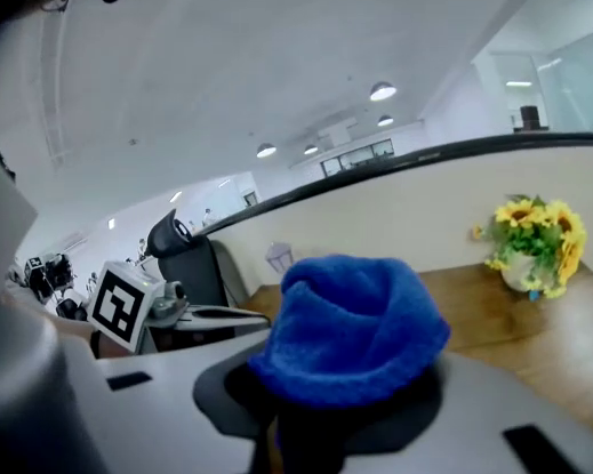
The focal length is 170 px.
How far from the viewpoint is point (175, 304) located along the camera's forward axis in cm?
18.4

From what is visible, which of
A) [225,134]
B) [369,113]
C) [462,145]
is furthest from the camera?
[369,113]

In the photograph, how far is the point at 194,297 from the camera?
0.720 metres

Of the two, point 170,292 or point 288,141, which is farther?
point 288,141

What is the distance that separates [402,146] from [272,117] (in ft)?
14.679

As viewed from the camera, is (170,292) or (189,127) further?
(189,127)

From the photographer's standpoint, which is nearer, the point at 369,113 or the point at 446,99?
the point at 446,99

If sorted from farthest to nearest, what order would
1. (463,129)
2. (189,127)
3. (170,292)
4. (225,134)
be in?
1. (225,134)
2. (189,127)
3. (463,129)
4. (170,292)

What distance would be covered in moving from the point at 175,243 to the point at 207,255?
178mm

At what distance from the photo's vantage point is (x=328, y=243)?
0.474 meters

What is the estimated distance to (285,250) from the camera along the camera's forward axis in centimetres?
43.1

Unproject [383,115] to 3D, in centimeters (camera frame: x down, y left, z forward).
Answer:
(-400.5, -269.7, 452.3)

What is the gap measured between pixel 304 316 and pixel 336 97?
17.356ft

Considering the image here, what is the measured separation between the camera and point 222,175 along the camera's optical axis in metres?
4.759

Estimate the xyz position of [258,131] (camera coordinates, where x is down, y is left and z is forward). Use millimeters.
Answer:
(-3016, 1147, 4580)

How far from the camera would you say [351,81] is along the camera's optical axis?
3.152m

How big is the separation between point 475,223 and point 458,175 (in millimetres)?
119

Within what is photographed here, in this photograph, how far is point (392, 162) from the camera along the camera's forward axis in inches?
13.58

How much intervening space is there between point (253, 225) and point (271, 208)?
10.7 cm

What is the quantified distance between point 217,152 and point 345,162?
4.431m

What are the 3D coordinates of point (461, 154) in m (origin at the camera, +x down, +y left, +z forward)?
(-0.177, -0.333, 0.243)

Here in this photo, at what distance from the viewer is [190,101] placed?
2.558m

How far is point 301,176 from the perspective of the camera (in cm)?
668.2
